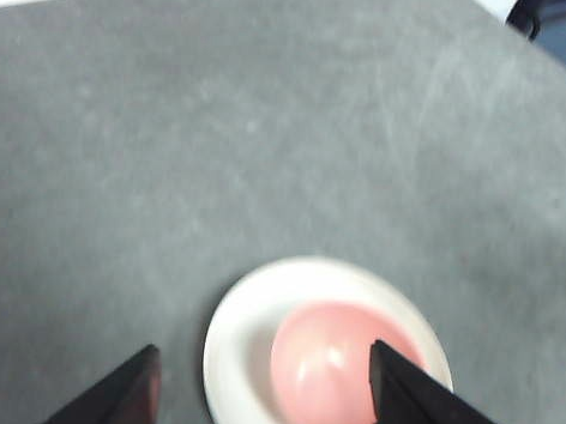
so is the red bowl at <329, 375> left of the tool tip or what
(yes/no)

No

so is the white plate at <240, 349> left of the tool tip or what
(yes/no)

Yes

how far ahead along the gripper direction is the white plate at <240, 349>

26.9 centimeters

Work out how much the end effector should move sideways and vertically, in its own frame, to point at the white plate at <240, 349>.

Left by 2.2 centimeters, then down by 17.2 centimeters

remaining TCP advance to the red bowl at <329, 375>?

26.7 centimeters

